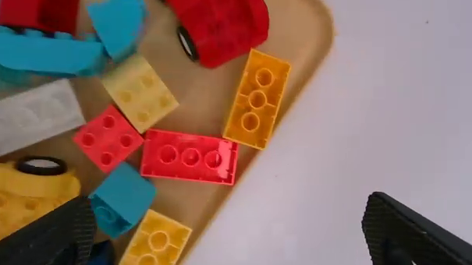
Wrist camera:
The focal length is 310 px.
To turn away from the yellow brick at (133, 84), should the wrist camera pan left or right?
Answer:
Right.
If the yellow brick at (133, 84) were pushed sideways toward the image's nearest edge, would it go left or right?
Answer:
Left.
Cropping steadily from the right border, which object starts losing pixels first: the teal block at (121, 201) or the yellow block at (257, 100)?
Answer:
The yellow block.
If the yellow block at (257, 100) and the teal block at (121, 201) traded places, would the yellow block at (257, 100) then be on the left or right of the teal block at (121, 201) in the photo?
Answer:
Left.
